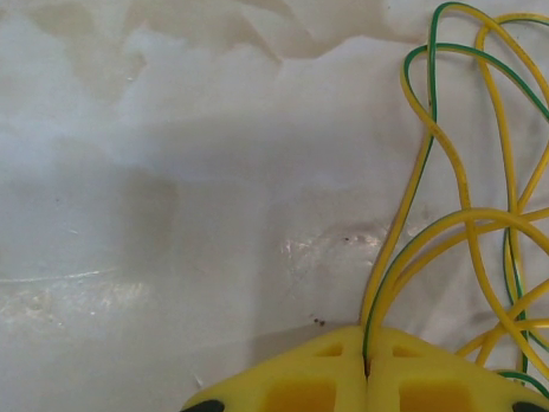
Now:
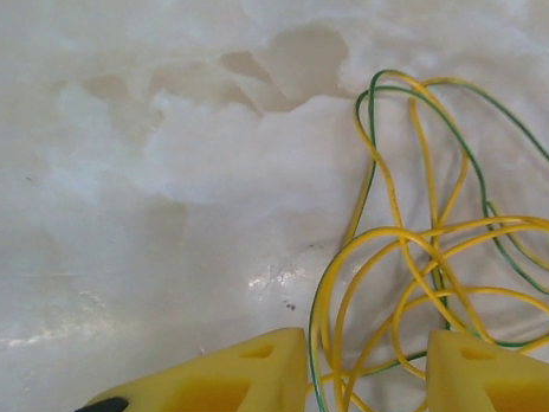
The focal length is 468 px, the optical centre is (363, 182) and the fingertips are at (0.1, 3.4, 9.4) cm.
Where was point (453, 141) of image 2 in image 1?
[533, 99]
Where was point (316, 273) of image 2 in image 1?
[356, 275]
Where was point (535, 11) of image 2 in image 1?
out of view
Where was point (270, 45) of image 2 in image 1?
out of view
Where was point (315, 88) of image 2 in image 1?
[352, 26]
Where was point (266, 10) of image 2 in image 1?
out of view
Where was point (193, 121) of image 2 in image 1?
[186, 69]
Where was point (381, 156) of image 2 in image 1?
[442, 120]
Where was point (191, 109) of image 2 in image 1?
[182, 52]
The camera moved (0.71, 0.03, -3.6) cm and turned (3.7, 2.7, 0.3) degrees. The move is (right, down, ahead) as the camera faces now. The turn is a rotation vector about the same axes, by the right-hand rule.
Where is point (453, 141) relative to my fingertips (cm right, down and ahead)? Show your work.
Match in image 1: (533, 99)
Lens distortion: small
Without the rotation = (533, 99) rotated by (-3.7, -2.7, -0.3) degrees = (507, 130)
Disparity in x = 507 - 453 = 54 px
Pixels from centre = 507 - 363 = 144 px
Depth = (focal length * move right - pixels from centre * move ahead) / disparity = (468 * 0.71 - 144 * (-3.6)) / 54 = (332.28 - (-518.4)) / 54 = 850.68 / 54 = 15.8 cm
Right of the camera = (x - centre x) * depth / focal length = (453 - 363) * 15.8 / 468 = 3.0 cm
Down from the camera = (y - centre y) * depth / focal length = (141 - 182) * 15.8 / 468 = -1.4 cm
From the fingertips = (right, down, depth) - fingertips = (3.0, -1.4, 15.8) - (0.1, 3.4, 9.4) = (2.9, -4.8, 6.4) cm
If I closed now, would that point be between the fingertips? no
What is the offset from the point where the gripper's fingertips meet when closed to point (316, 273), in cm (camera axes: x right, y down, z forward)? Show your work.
Match in image 1: (356, 275)
Lens distortion: small
Without the rotation = (356, 275) rotated by (-3.7, -2.7, -0.3) degrees = (334, 307)
Disparity in y = 307 - 273 = 34 px
Pixels from centre = 307 - 182 = 125 px
Depth = (focal length * move down - pixels from centre * move ahead) / disparity = (468 * 0.03 - 125 * (-3.6)) / 34 = (14.04 - (-450)) / 34 = 464.04 / 34 = 13.6 cm
Right of the camera = (x - centre x) * depth / focal length = (316 - 363) * 13.6 / 468 = -1.4 cm
Down from the camera = (y - centre y) * depth / focal length = (273 - 182) * 13.6 / 468 = 2.6 cm
From the fingertips = (right, down, depth) - fingertips = (-1.4, 2.6, 13.6) - (0.1, 3.4, 9.4) = (-1.5, -0.8, 4.2) cm
If I closed now, would that point be between the fingertips? no
